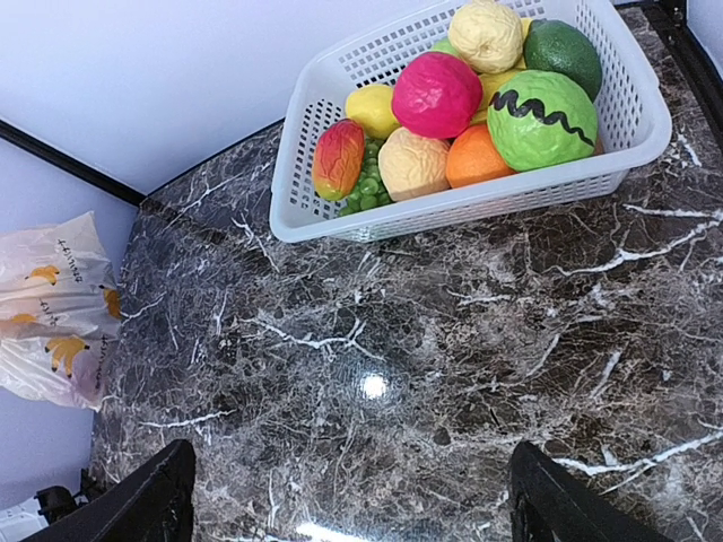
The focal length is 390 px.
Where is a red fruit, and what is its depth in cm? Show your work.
Pixel: (340, 147)
Opposite edges: (314, 156), (362, 163)
Span in pixels = √((362 - 314)² + (163 - 156)²) = 49 px
True span ≈ 4.9 cm
Distance from the camera = focal length × true span / span in pixels = 390 × 4.9 / 49 = 39.0 cm
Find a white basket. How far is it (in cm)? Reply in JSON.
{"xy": [636, 124], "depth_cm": 21.8}
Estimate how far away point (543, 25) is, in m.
0.259
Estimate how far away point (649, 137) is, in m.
0.187
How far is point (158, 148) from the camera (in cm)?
74.5
